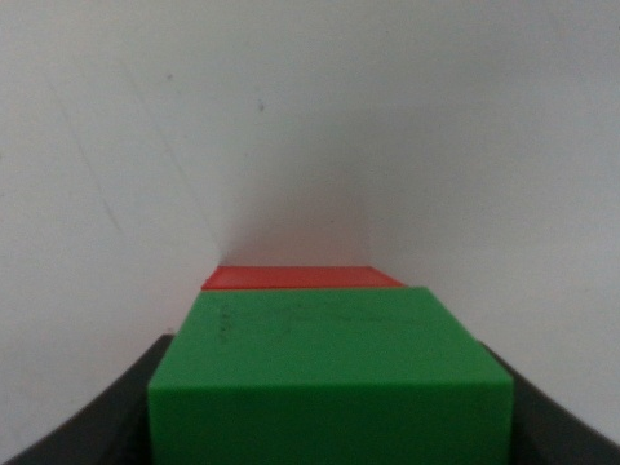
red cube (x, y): (301,277)
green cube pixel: (331,375)
